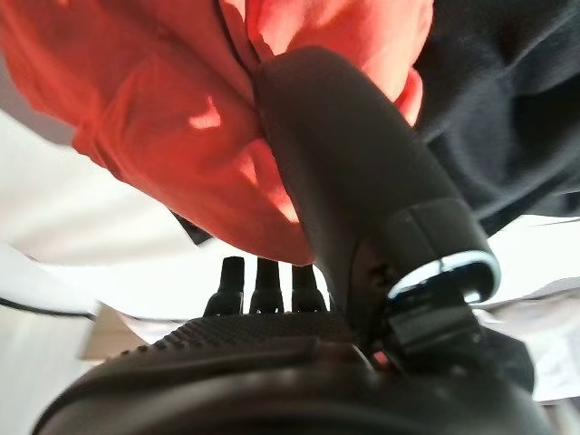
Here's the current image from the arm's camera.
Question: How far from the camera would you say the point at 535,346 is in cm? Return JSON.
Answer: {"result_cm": 50}

